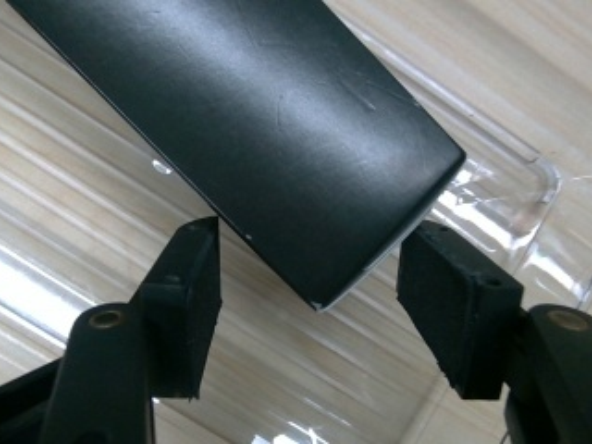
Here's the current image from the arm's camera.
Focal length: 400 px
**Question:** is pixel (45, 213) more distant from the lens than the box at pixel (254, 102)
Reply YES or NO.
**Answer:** YES

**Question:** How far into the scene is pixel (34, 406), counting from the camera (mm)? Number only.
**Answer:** 62

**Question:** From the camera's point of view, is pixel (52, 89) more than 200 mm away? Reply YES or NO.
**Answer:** NO

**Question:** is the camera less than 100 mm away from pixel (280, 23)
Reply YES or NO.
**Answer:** YES

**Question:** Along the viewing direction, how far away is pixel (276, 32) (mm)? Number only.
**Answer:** 81

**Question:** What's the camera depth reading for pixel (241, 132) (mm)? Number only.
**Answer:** 81

